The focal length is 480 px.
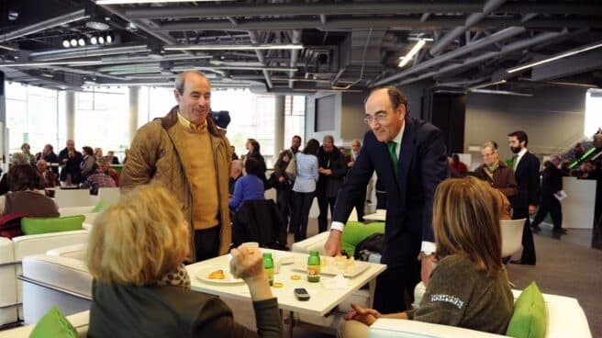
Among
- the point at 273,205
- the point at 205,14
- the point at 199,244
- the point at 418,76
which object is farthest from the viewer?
the point at 418,76

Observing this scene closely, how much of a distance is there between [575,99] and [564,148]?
175 cm

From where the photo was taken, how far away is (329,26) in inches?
264

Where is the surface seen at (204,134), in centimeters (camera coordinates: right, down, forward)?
(-54, -19, 264)

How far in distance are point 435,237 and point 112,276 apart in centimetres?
109

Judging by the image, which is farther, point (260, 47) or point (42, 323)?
point (260, 47)

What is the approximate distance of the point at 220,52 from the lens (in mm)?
11305

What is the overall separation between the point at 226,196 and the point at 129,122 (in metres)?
16.9

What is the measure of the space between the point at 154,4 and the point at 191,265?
5.55 m

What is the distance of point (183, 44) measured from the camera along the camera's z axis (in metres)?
9.22

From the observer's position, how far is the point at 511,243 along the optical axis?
177 inches

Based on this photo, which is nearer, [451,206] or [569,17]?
[451,206]

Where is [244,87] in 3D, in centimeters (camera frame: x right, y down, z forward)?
(-216, -310, 1819)

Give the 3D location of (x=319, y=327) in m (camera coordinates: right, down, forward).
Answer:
(0.13, 1.12, 3.37)

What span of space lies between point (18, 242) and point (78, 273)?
1.40 m

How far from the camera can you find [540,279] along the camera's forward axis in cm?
556

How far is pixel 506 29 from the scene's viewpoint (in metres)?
7.25

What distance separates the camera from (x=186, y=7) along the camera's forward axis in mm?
6457

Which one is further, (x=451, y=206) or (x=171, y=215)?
(x=451, y=206)

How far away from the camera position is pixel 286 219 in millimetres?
7715

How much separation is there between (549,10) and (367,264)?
193 inches

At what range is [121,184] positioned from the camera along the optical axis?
2480 mm

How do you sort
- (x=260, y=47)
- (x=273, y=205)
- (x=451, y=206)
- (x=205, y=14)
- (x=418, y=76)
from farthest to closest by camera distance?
(x=418, y=76), (x=260, y=47), (x=205, y=14), (x=273, y=205), (x=451, y=206)
